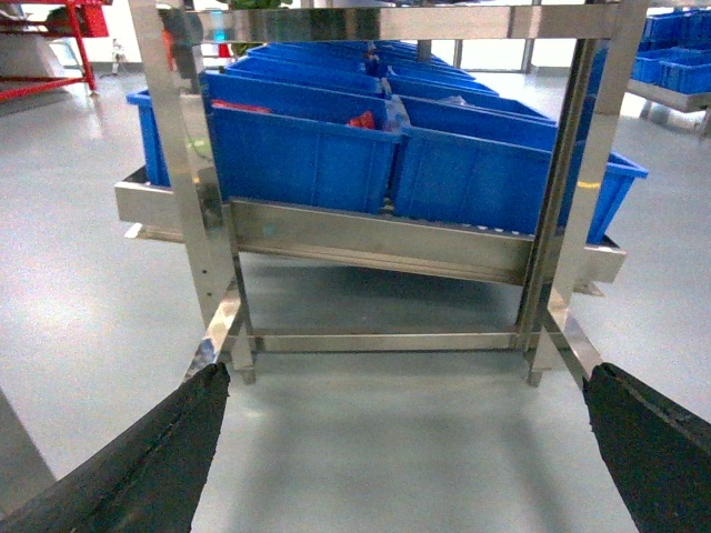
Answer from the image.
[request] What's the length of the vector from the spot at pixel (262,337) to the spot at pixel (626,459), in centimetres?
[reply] 86.1 cm
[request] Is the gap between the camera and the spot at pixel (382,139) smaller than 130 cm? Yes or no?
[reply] yes
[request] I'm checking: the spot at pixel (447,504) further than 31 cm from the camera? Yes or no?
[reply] yes
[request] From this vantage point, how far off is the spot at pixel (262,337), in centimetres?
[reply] 90.4 cm
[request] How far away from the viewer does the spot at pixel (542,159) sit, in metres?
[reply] 0.819 m
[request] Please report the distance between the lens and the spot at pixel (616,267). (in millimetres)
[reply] 876 mm
